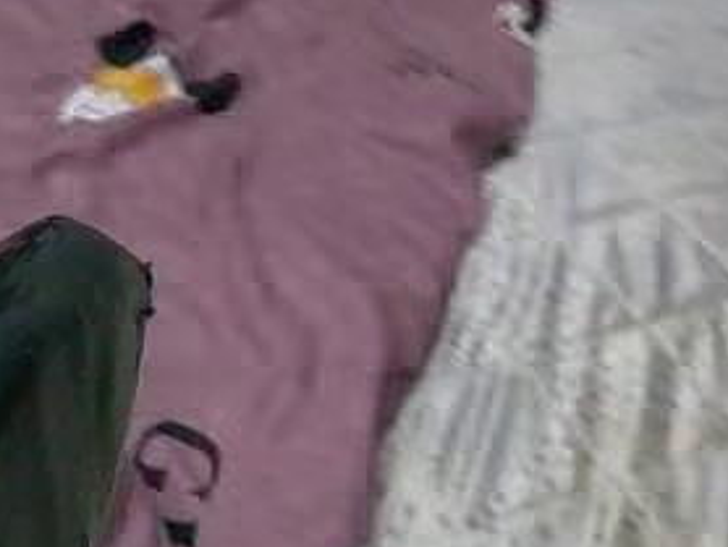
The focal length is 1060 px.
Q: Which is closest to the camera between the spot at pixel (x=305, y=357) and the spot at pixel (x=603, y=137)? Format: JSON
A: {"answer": "spot at pixel (x=305, y=357)"}
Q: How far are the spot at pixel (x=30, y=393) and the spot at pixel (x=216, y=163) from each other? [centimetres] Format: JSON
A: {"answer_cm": 63.2}
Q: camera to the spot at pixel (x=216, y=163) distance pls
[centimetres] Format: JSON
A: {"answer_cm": 69.4}
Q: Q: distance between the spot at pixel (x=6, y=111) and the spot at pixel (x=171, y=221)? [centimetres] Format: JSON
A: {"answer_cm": 16.8}
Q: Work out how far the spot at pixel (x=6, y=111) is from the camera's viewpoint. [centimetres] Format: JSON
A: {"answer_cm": 72.4}
